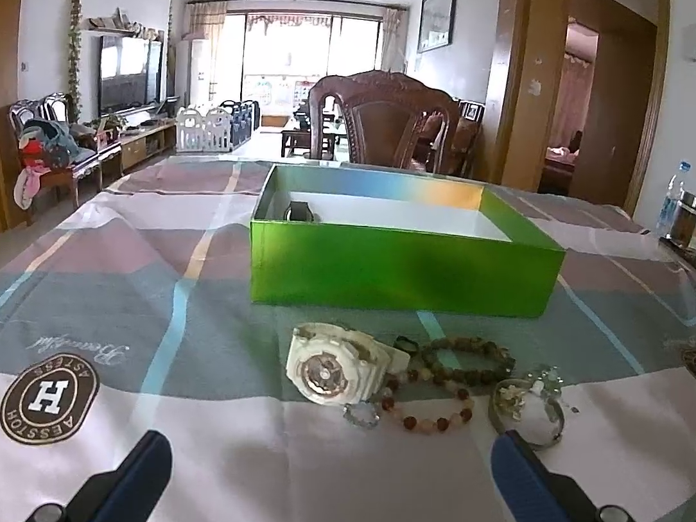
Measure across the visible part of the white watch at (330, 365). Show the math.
Physical span ≈ 6.0 cm
Endpoints: (288, 354), (383, 379)
Span in the image = sqrt((383 - 288)^2 + (379 - 354)^2) = 98 px
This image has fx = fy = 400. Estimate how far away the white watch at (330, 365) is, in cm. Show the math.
Distance = focal length * physical span / span in the image = 400 * 6.0 / 98 = 24.5 cm
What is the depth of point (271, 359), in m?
0.27
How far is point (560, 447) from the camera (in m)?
0.22
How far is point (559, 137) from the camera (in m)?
4.13
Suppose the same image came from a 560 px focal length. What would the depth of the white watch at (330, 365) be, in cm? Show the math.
Distance = focal length * physical span / span in the image = 560 * 6.0 / 98 = 34.3 cm
